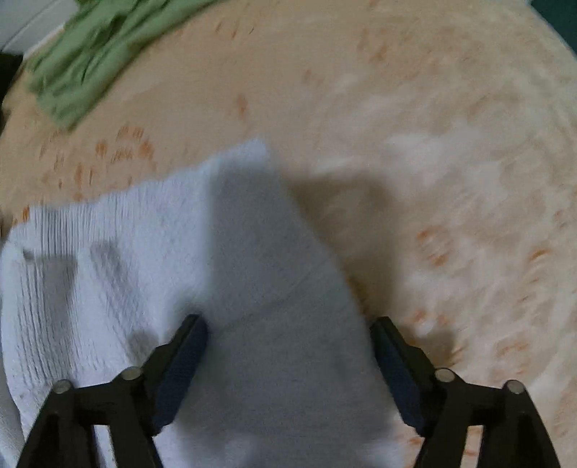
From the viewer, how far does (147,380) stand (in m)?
0.058

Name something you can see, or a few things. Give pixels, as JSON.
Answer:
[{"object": "green garment", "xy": [94, 61]}]
